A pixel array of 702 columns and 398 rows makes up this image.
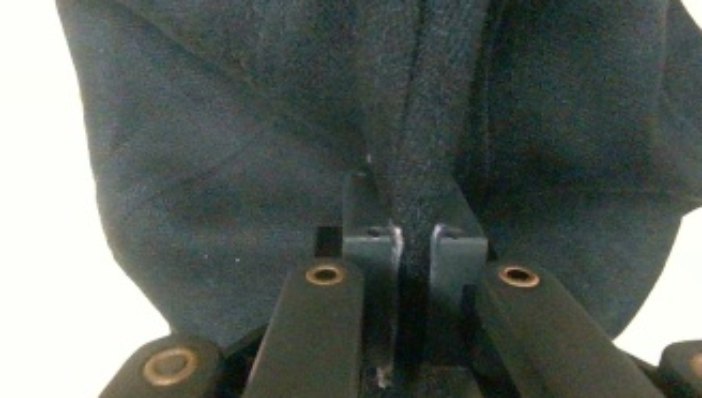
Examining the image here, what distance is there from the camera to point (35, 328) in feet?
0.73

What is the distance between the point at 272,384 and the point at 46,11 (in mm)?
217

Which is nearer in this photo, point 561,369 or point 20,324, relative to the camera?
point 561,369

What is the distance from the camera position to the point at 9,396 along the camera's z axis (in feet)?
0.75

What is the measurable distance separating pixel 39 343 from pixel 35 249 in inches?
1.84

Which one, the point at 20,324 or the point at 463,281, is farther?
the point at 20,324

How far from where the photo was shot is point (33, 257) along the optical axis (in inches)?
8.56

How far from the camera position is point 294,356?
0.06 meters

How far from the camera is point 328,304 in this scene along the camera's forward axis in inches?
2.74

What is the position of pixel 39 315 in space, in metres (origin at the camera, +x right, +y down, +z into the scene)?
(-0.149, 0.056, 0.222)

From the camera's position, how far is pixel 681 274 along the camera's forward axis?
0.23 meters

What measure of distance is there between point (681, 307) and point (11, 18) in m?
0.35

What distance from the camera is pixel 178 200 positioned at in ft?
0.55

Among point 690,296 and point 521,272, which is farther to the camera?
point 690,296

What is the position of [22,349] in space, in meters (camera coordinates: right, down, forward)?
(-0.158, 0.073, 0.225)

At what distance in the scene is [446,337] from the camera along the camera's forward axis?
0.09 m

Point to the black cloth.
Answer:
[249, 129]
